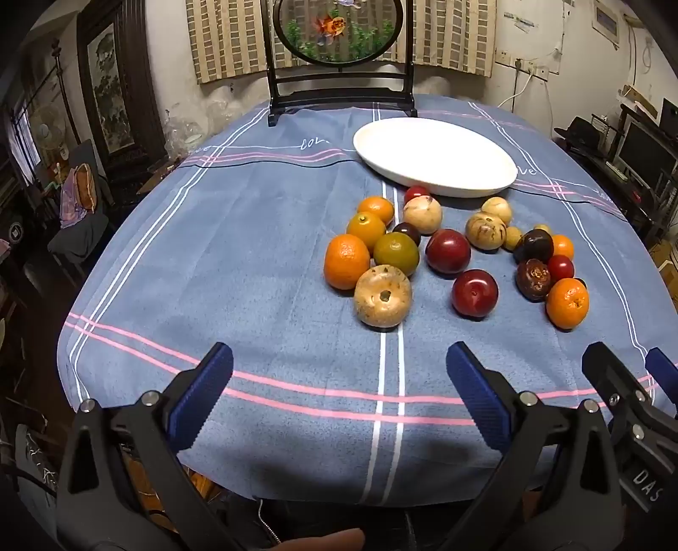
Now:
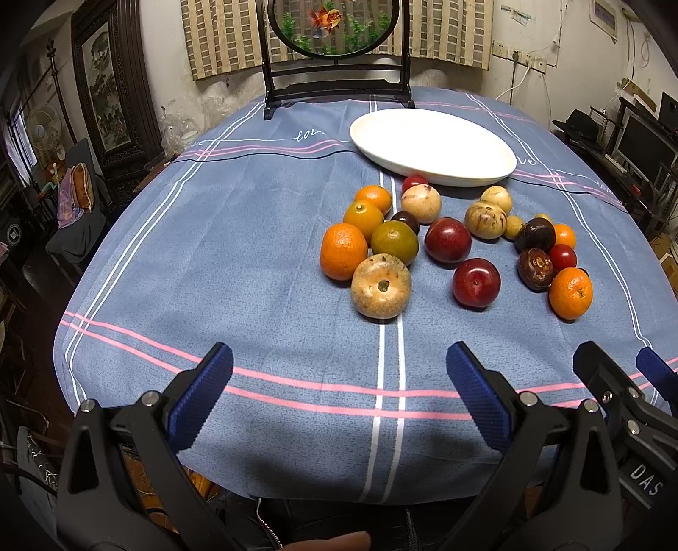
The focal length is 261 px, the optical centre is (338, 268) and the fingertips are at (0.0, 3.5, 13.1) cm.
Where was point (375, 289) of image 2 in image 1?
[377, 299]
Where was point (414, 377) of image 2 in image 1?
[413, 384]
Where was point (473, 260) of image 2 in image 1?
[472, 271]
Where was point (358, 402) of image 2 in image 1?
[360, 407]
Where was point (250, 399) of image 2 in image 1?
[256, 403]
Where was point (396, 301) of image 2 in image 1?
[397, 311]
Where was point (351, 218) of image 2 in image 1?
[355, 229]
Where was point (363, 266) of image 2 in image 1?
[366, 276]
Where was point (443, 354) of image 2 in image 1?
[442, 361]
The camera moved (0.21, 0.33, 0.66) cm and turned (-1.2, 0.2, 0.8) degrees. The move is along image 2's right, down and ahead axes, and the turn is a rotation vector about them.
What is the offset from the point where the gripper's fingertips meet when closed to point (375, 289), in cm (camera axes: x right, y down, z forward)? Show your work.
In image 1: (377, 299)
Lens distortion: small
Without the rotation = (377, 299) rotated by (1.2, -0.2, -0.8) degrees = (376, 293)
Parallax in y = 293 - 289 = 4 px, too small to triangulate
Estimated depth ~ 17.7 cm
Right of the camera = (x - centre x) * depth / focal length = (375 - 338) * 17.7 / 261 = 2.5 cm
Down from the camera = (y - centre y) * depth / focal length = (289 - 268) * 17.7 / 261 = 1.4 cm
Offset = (right, down, depth) - fingertips = (2.5, 1.4, 17.7) - (0.0, 3.5, 13.1) = (2.5, -2.1, 4.6) cm
Between the fingers? no
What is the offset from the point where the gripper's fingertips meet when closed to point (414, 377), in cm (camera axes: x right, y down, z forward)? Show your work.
In image 1: (413, 384)
Lens distortion: too large to triangulate
Estimated depth ~ 14.8 cm
Right of the camera ~ 4.7 cm
Down from the camera ~ 6.8 cm
Offset = (right, down, depth) - fingertips = (4.7, 6.8, 14.8) - (0.0, 3.5, 13.1) = (4.7, 3.3, 1.7) cm
Between the fingers? no
